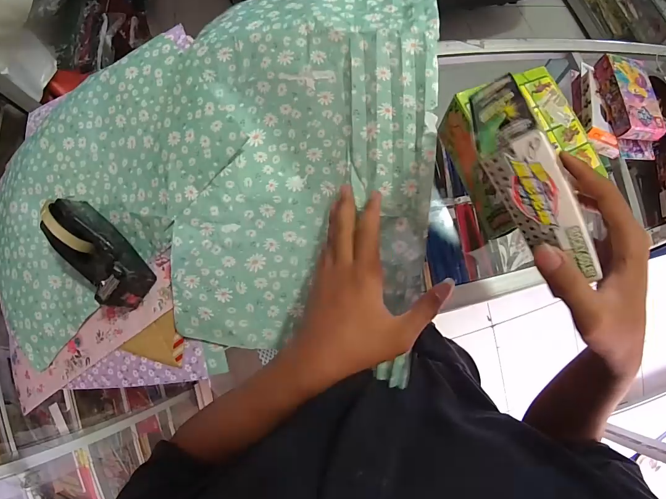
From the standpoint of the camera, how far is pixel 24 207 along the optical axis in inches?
16.94

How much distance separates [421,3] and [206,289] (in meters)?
0.403

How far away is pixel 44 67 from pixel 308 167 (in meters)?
0.841

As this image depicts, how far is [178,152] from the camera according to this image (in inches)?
16.07

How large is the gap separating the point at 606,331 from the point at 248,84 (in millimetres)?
426

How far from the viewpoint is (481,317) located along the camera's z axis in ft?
4.710

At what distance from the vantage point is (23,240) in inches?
16.85

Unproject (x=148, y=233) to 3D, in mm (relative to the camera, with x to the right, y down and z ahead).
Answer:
(-231, -14, 437)

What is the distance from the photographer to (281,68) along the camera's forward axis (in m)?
0.383

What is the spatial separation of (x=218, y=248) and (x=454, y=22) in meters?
1.562

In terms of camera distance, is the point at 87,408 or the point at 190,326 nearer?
the point at 190,326

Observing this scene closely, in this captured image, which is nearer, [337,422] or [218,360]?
[337,422]

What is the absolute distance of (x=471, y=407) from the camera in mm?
339

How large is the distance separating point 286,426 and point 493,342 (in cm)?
133.8

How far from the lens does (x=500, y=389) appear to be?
4.606 ft

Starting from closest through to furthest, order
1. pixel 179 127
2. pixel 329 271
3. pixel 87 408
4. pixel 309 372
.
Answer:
pixel 309 372, pixel 329 271, pixel 179 127, pixel 87 408

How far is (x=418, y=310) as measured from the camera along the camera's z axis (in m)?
0.310

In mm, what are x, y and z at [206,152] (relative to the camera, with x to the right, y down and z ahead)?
(-143, -108, 401)

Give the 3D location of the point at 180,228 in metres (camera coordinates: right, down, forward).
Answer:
(-0.175, -0.021, 0.412)

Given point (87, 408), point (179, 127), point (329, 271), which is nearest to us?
point (329, 271)

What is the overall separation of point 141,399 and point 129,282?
88.2 centimetres

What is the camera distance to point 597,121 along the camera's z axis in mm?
393

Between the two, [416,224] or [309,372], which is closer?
[309,372]
